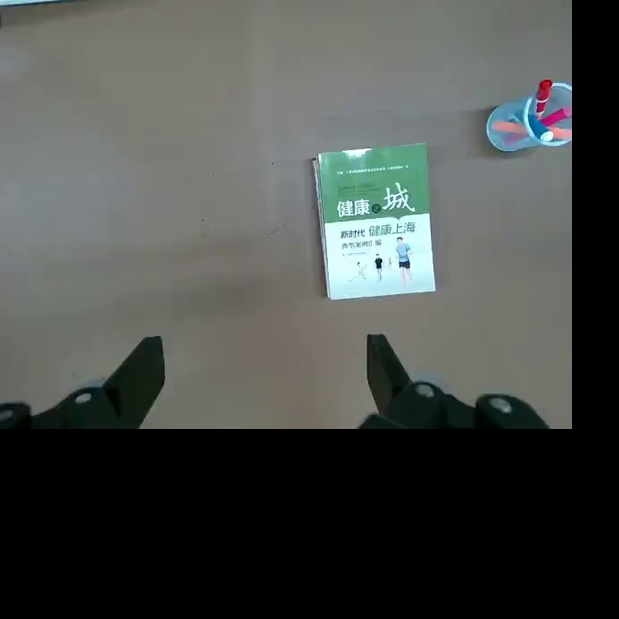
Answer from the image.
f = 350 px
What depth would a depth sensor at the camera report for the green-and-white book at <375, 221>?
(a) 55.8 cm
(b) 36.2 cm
a
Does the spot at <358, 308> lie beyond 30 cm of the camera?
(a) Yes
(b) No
a
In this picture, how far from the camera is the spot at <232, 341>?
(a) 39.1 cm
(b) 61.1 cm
b
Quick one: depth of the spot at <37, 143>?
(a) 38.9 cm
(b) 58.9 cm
b
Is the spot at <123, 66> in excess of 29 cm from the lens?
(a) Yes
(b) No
a
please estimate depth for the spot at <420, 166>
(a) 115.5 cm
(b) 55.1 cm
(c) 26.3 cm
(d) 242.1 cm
b
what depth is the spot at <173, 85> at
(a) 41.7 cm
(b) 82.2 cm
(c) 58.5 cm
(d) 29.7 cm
c
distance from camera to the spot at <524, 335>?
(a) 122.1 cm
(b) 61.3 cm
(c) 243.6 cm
b
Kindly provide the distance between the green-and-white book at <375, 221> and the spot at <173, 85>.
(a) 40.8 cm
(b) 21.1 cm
a
